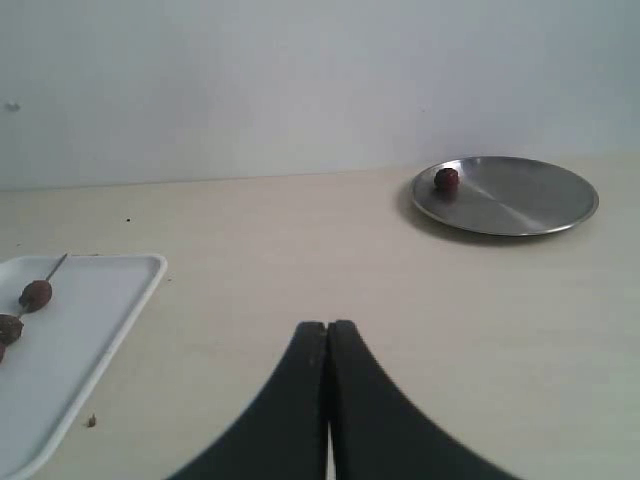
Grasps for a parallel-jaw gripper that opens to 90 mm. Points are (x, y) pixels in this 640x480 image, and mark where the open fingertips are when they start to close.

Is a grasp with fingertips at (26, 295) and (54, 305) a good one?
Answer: Yes

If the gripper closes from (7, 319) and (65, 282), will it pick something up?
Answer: Yes

